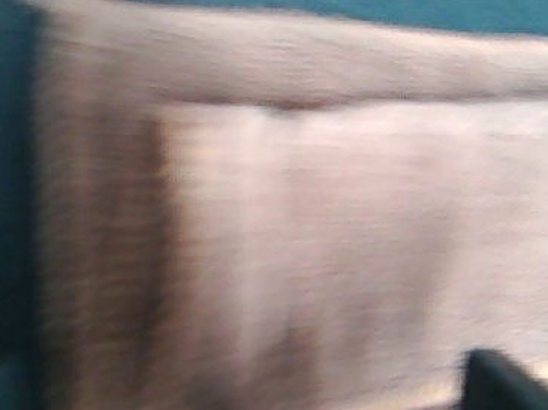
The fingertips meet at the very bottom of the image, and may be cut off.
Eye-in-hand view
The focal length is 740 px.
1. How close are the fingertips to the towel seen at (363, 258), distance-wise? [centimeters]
4.1 cm
